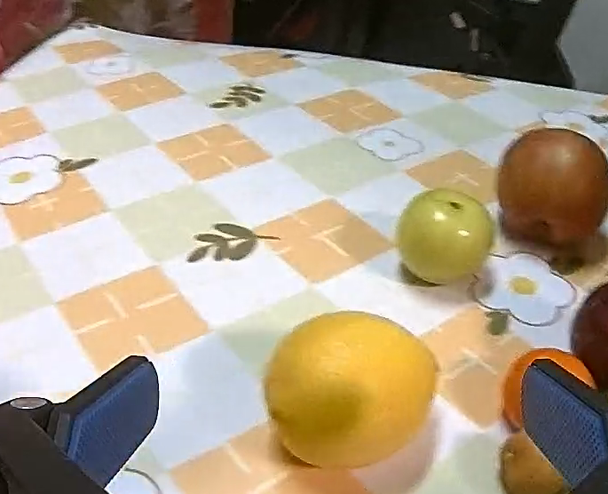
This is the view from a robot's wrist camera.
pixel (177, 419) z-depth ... 251 mm
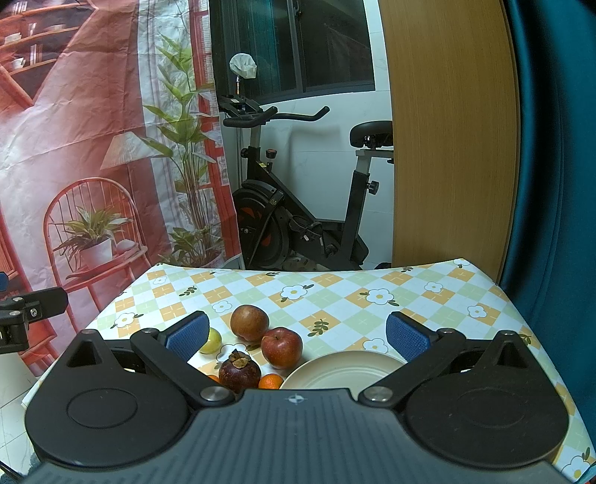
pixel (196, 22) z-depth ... 917 mm
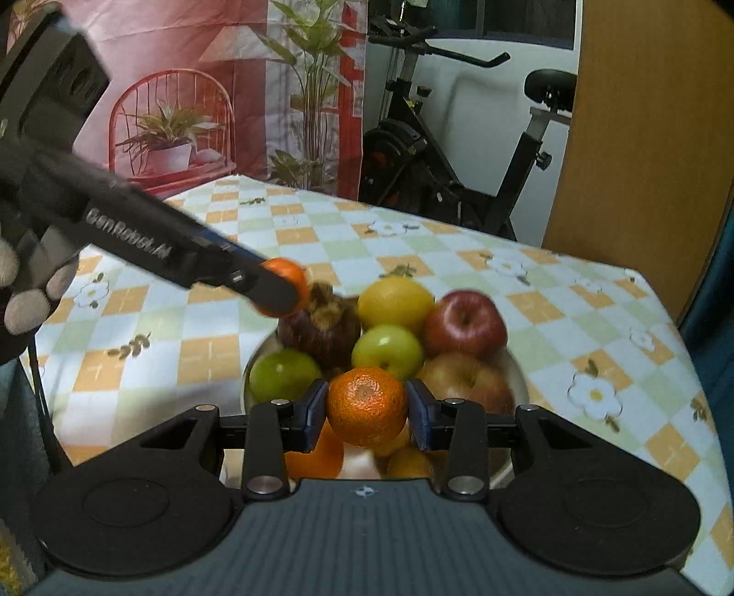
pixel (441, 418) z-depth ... 95 mm
